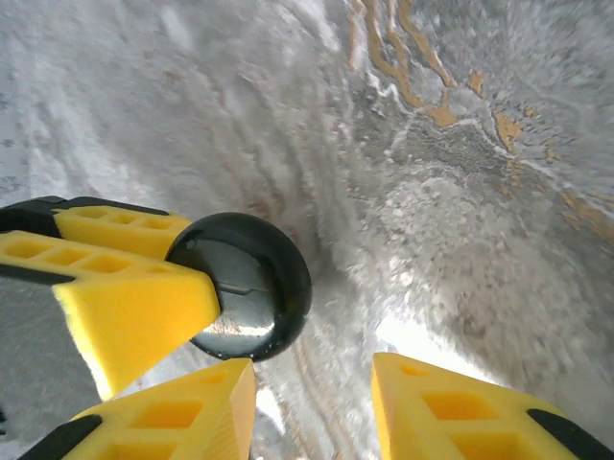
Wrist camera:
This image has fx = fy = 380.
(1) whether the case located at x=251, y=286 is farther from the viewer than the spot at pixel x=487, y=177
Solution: Yes
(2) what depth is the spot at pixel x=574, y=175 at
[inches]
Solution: 2.9 in
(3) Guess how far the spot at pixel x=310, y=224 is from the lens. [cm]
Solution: 13.0 cm
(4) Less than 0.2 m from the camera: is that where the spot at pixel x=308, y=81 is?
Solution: Yes
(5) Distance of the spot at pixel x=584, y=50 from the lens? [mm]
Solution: 69 mm
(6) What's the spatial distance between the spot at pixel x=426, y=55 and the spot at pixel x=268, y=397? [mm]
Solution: 149 mm
